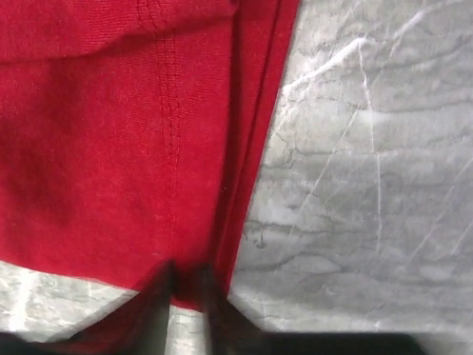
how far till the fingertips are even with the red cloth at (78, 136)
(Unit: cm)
3.0 centimeters
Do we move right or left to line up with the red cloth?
left
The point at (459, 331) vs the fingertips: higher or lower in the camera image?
lower
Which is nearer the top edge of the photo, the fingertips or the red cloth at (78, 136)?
the red cloth at (78, 136)
